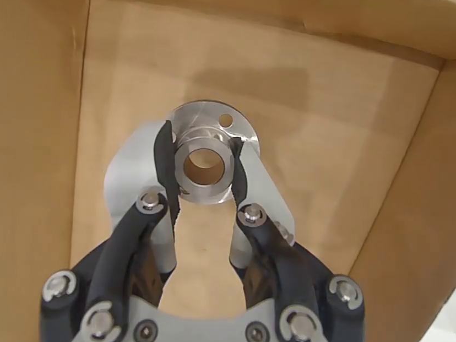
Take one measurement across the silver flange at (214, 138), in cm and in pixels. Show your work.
Actual size: about 5.1 cm
Edge pixels: (209, 101), (223, 201)
Size in pixels = sqrt((223 - 209)^2 + (201 - 101)^2) = 101 px
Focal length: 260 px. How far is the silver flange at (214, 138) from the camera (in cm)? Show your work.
Depth = focal length * actual size / size in pixels = 260 * 5.1 / 101 = 13.1 cm
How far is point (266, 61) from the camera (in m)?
0.145
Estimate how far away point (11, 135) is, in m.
0.152
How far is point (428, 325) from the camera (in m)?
0.097
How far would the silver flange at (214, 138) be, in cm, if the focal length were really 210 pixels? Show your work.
Depth = focal length * actual size / size in pixels = 210 * 5.1 / 101 = 10.6 cm
